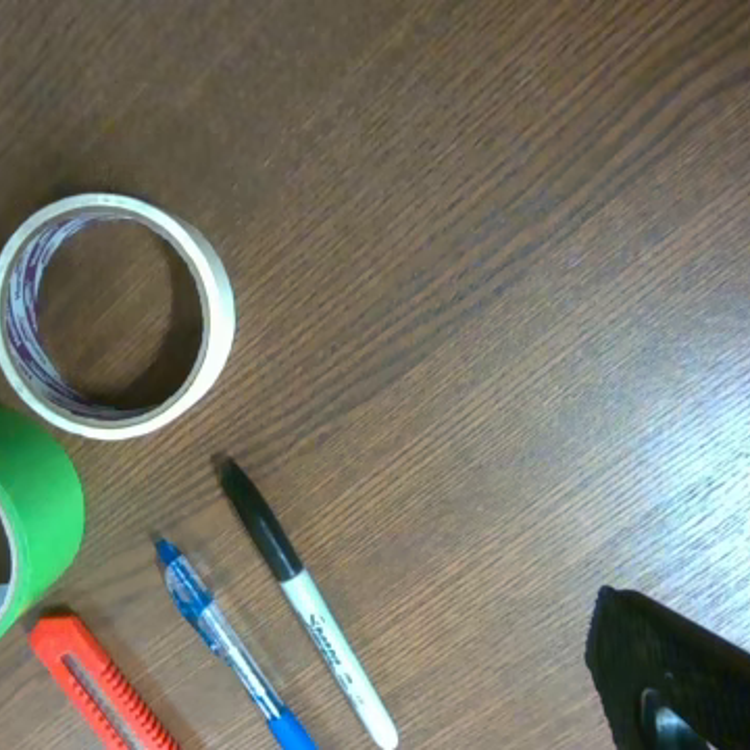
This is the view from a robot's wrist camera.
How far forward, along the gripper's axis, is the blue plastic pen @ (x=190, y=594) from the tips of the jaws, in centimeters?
14.4 centimeters.
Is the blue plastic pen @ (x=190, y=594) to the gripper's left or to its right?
Left.
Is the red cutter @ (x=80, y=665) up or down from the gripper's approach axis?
Down.
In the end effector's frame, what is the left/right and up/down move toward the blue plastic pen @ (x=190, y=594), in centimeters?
Left by 3.6 centimeters / down by 12.9 centimeters.
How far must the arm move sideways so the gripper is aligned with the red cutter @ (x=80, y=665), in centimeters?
Left by 8.6 centimeters.
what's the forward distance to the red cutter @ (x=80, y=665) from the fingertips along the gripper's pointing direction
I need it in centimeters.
14.1 centimeters.
